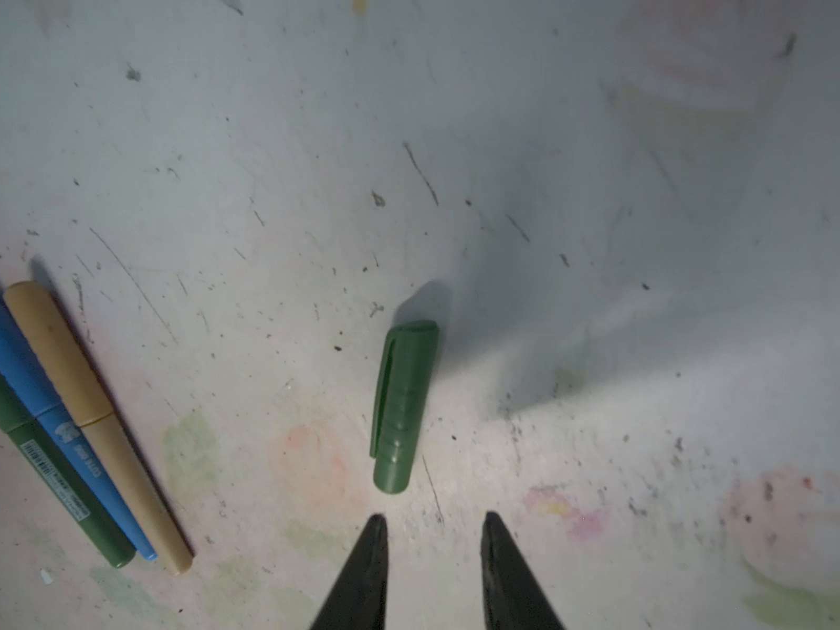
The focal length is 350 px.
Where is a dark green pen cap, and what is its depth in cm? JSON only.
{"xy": [411, 339], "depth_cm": 10.7}
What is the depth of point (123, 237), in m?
0.136
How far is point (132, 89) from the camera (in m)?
0.119
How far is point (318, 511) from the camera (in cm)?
15.0
